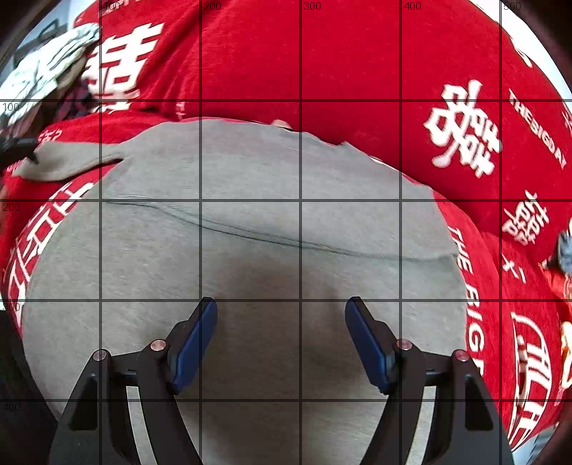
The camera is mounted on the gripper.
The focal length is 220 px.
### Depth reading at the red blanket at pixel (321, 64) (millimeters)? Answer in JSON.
{"estimate_mm": 271}

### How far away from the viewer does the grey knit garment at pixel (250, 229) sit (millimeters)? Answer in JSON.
{"estimate_mm": 177}

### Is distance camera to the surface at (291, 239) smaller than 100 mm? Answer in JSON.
{"estimate": false}

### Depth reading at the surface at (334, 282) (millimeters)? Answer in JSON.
{"estimate_mm": 157}

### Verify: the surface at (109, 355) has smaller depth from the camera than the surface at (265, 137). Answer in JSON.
{"estimate": true}

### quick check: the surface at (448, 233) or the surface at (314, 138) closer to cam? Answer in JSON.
{"estimate": "surface at (448, 233)"}

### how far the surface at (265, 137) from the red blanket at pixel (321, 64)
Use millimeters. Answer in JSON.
{"estimate_mm": 167}

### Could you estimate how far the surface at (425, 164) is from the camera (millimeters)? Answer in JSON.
{"estimate_mm": 329}

